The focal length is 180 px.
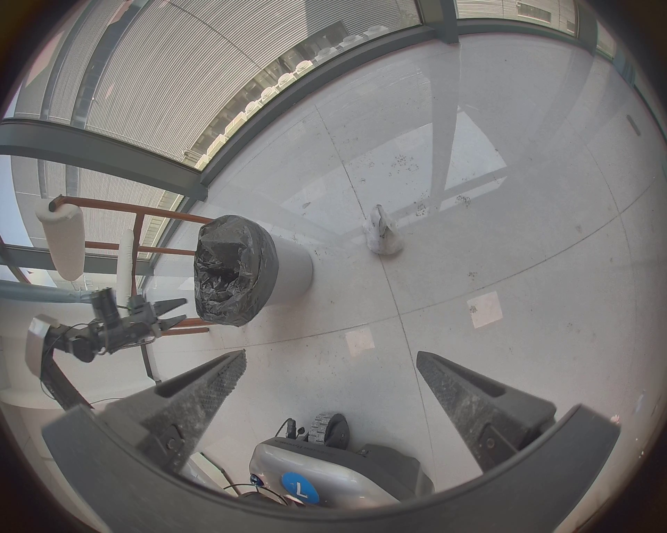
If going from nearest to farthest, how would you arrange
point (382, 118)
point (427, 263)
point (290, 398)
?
point (427, 263)
point (382, 118)
point (290, 398)

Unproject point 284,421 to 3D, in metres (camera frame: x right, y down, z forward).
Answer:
(-0.191, 0.595, 0.562)

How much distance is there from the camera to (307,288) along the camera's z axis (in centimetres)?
53.9

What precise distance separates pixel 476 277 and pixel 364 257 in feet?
0.910

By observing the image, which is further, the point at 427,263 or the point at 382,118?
the point at 382,118

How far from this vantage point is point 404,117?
43.0cm

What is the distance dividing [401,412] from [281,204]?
755mm

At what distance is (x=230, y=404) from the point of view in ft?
2.389

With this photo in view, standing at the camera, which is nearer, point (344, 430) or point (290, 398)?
point (344, 430)

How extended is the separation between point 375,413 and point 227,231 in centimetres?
59.6

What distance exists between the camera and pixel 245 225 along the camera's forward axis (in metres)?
0.325

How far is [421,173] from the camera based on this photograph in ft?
1.347

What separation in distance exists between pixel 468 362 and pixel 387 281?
0.281m

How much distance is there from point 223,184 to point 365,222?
0.851 m

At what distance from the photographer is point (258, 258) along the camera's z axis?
0.320m

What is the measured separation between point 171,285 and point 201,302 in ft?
4.090

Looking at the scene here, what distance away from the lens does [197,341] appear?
87.7 cm

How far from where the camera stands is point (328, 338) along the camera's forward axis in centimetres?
50.0

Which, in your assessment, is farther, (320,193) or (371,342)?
(320,193)

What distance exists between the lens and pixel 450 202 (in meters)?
0.377

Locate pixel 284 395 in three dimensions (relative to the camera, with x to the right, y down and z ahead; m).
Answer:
(-0.177, 0.460, 0.563)

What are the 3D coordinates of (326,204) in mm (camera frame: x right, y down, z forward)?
(-21, -194, 530)

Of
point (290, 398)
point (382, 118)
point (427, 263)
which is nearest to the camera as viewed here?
point (427, 263)
